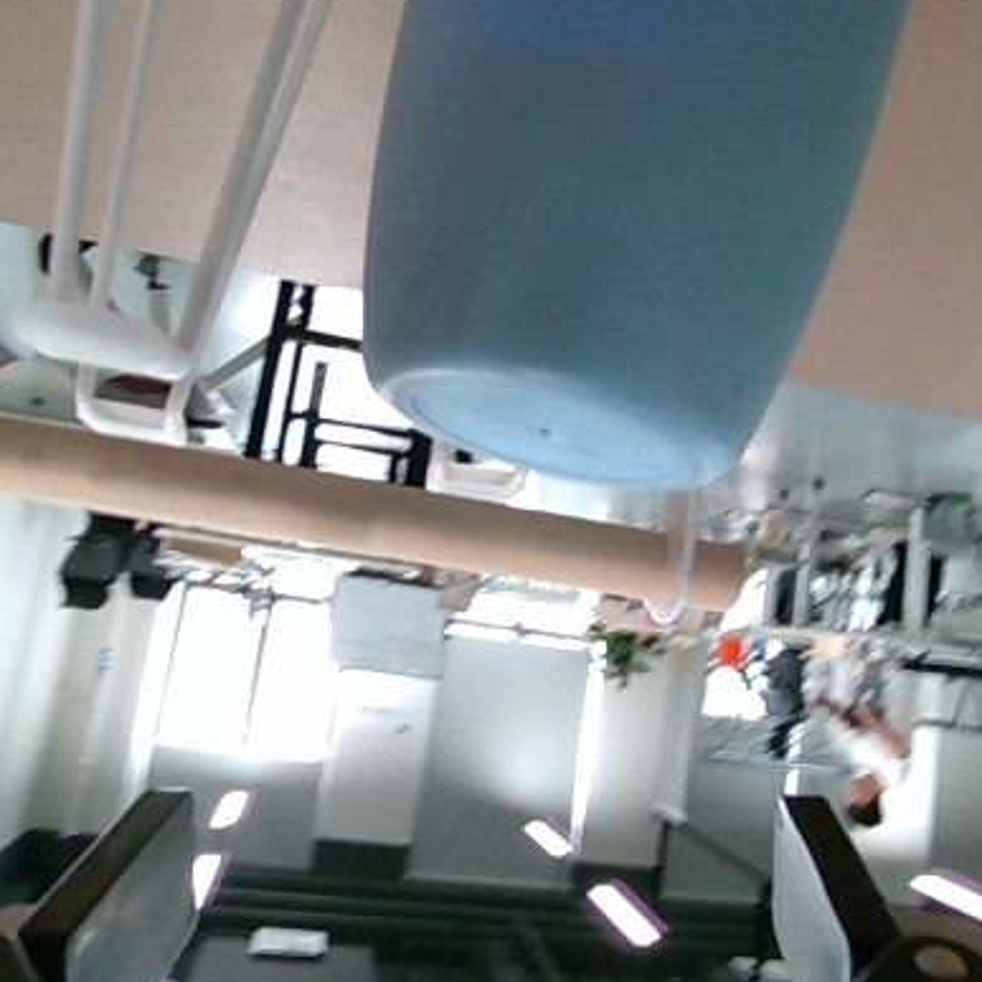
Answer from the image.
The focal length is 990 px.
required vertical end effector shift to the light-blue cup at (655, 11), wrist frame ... 12.6 cm up
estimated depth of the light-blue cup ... 14.3 cm
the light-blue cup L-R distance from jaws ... 2.5 cm right
